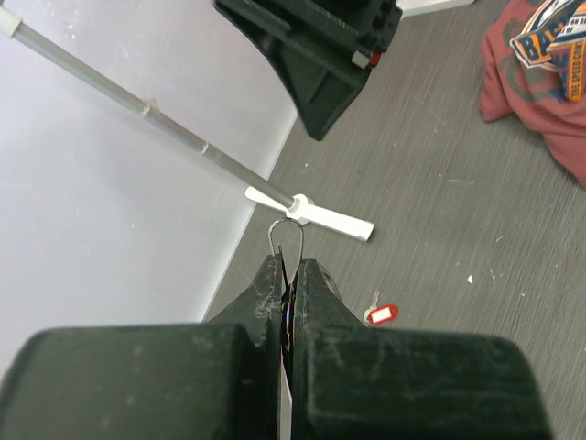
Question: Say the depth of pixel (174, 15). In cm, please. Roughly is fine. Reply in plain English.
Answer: In camera coordinates, pixel (174, 15) has a depth of 67 cm.

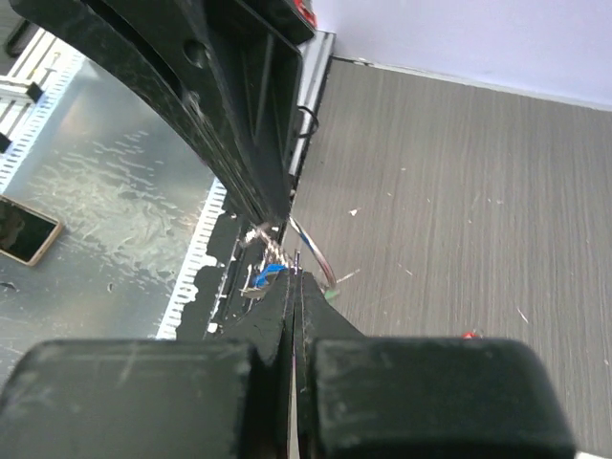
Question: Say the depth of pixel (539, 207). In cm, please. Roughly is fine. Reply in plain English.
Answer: In camera coordinates, pixel (539, 207) has a depth of 62 cm.

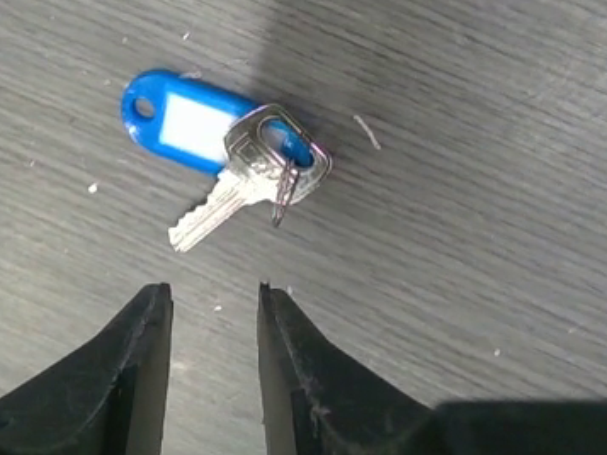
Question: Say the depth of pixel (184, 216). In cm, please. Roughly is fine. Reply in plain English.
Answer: In camera coordinates, pixel (184, 216) has a depth of 18 cm.

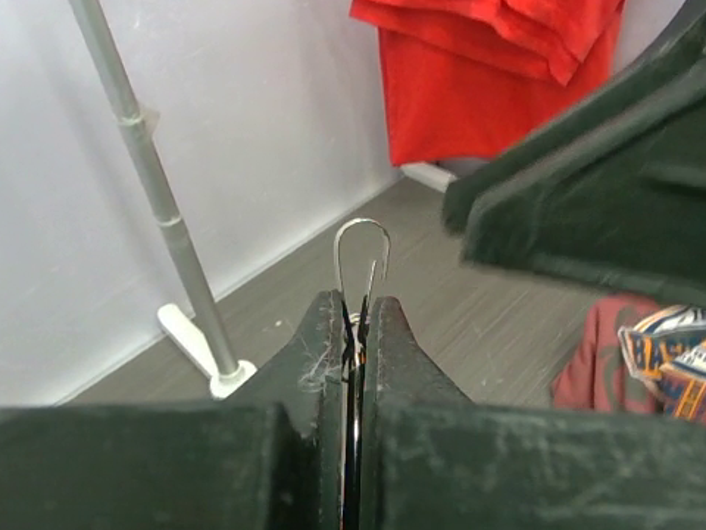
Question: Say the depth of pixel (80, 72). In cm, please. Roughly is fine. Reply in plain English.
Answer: In camera coordinates, pixel (80, 72) has a depth of 61 cm.

